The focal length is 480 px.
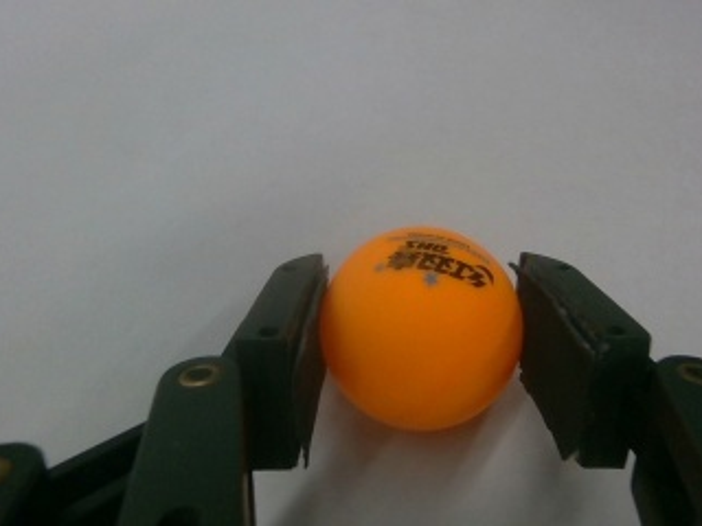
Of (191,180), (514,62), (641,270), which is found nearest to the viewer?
(641,270)

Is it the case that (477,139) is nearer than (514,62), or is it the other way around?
(477,139)

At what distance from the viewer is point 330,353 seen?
0.269 feet

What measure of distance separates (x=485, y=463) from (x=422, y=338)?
0.157 ft

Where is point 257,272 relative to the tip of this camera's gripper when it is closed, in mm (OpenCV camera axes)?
(-41, -5, 19)

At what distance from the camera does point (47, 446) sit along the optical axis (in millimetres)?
108

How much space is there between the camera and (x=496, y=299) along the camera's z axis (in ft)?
0.261

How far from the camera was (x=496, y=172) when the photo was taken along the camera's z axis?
15.1 centimetres

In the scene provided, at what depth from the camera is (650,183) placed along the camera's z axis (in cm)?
14.7

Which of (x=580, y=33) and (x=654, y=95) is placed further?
(x=580, y=33)

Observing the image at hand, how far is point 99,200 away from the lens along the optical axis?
148mm

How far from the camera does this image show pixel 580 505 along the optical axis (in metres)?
0.097

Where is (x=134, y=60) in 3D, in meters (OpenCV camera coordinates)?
(-0.083, -0.079, 0.188)

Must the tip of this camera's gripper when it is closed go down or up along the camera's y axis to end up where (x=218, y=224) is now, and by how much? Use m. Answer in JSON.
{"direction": "up", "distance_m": 0.019}

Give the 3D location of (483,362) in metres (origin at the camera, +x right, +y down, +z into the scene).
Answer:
(0.021, 0.016, 0.075)

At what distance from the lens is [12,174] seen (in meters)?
0.155

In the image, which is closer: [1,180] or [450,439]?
[450,439]

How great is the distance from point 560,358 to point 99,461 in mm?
66

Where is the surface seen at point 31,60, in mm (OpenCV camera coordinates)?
(-122, -78, 189)

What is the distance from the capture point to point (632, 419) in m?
0.065

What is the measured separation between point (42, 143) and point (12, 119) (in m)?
0.019

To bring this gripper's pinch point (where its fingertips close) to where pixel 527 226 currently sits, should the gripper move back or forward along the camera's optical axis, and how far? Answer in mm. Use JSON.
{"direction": "forward", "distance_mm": 25}

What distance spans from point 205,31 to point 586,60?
0.508 ft

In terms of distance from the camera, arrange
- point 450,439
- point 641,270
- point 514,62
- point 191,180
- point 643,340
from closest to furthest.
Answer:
1. point 643,340
2. point 450,439
3. point 641,270
4. point 191,180
5. point 514,62

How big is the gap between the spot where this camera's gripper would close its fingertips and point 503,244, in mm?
38

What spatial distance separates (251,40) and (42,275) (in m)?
0.120

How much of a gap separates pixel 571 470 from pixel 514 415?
1.6 cm
